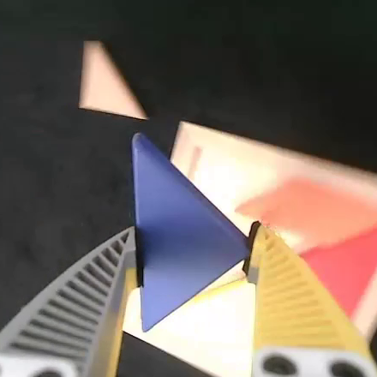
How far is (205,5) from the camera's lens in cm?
18.2

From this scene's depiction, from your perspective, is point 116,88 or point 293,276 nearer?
point 293,276

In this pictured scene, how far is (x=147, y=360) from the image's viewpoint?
0.22m

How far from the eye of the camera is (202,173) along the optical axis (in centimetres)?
19.5

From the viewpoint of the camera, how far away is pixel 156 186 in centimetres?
11.6

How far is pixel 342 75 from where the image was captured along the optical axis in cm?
17.5

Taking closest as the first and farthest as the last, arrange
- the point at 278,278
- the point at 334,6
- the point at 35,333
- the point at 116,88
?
the point at 35,333 → the point at 278,278 → the point at 334,6 → the point at 116,88

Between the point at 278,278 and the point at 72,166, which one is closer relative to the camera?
the point at 278,278

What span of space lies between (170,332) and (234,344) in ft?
0.12

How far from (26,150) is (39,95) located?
32 mm

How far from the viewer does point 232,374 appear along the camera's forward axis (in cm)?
21.1

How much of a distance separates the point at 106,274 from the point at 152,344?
134 millimetres

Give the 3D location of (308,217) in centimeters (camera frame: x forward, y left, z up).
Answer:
(18.6, -5.6, -1.3)

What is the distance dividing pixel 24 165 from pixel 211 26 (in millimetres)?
127

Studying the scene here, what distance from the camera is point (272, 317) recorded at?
0.301 feet

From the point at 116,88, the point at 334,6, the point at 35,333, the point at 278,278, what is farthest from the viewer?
the point at 116,88

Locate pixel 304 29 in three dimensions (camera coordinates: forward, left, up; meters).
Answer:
(0.175, -0.051, 0.070)

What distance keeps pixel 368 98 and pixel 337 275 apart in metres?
0.08

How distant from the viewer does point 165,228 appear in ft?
0.40

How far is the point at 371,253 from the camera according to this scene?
183 millimetres

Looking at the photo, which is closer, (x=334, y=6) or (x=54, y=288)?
(x=54, y=288)

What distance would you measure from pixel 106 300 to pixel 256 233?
5.5 cm

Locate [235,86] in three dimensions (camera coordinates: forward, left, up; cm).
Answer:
(18.6, -2.2, 4.8)
